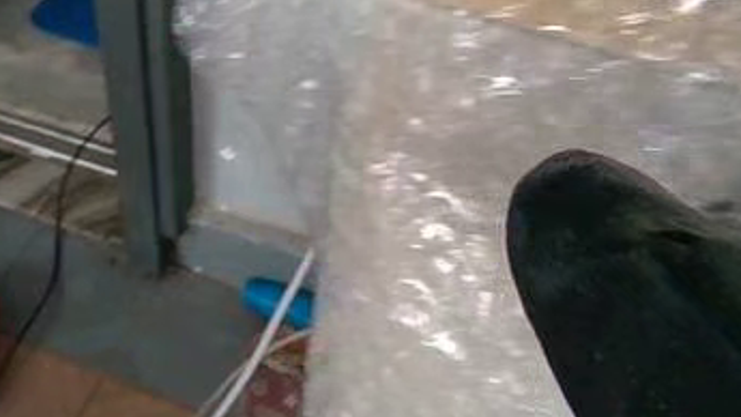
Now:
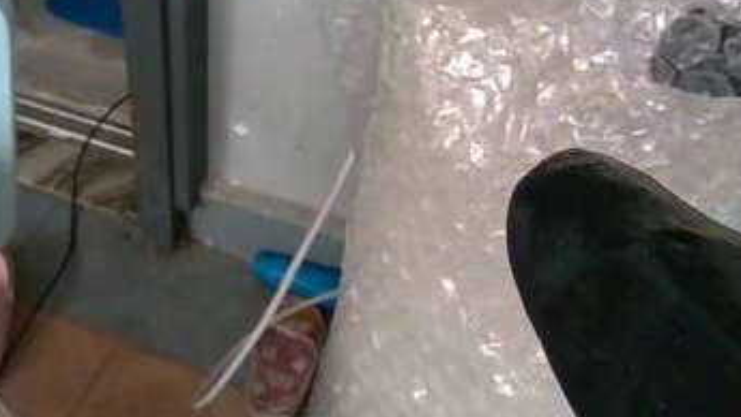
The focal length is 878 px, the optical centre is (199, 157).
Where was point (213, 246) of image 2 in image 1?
[202, 273]
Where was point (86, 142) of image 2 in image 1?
[72, 163]
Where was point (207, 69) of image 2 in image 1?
[190, 93]
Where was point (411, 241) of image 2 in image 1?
[371, 408]
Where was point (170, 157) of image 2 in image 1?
[154, 184]
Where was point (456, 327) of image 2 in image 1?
out of view
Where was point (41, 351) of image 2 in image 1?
[23, 387]
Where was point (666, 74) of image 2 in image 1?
hidden
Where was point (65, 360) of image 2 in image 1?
[47, 396]
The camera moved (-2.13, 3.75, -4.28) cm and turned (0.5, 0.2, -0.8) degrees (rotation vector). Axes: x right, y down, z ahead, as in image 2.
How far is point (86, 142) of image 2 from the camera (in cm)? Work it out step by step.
In image 1: (72, 163)
Lens distortion: small
With the camera's turn undone = (72, 163) rotated by (-0.5, -0.2, 0.8) degrees = (69, 169)
Disparity in y = 169 - 142 = 27 px
Pixels from centre = 169 - 157 = 12 px
Depth = (focal length * move down - pixels from centre * move ahead) / disparity = (878 * 3.75 - 12 * (-4.28)) / 27 = (3292.5 - (-51.36)) / 27 = 3343.86 / 27 = 123.8 cm
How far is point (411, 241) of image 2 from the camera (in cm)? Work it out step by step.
In image 1: (371, 408)
Lens distortion: small
With the camera's turn undone = (371, 408) rotated by (-0.5, -0.2, 0.8) degrees = (365, 419)
Disparity in y = 419 - 241 = 178 px
Pixels from centre = 419 - 157 = 262 px
Depth = (focal length * move down - pixels from centre * move ahead) / disparity = (878 * 3.75 - 262 * (-4.28)) / 178 = (3292.5 - (-1121.36)) / 178 = 4413.86 / 178 = 24.8 cm
